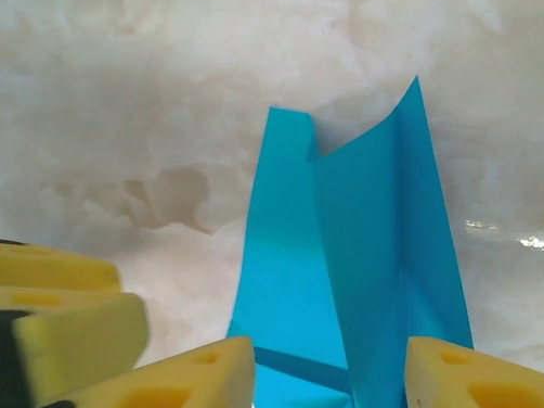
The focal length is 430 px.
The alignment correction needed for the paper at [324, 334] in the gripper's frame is 0.2 centimeters to the left and 4.2 centimeters down.
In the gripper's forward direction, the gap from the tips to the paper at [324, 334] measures 5.0 centimeters.
